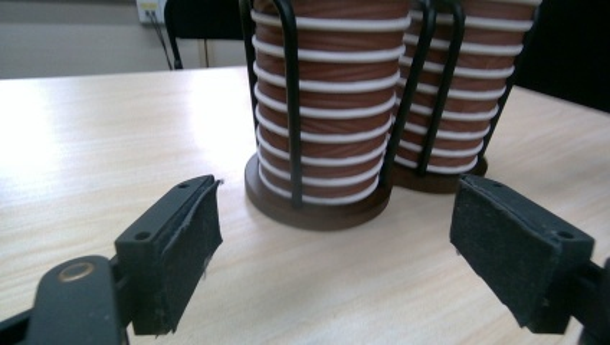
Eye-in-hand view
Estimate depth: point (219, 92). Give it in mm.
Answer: about 403 millimeters
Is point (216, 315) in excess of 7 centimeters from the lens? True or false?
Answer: true
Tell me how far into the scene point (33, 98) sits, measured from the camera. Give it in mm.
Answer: about 348 millimeters
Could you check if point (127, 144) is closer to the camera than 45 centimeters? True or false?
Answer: true
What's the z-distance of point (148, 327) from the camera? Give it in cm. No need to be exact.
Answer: about 7 centimeters
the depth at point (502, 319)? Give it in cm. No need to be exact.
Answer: about 15 centimeters
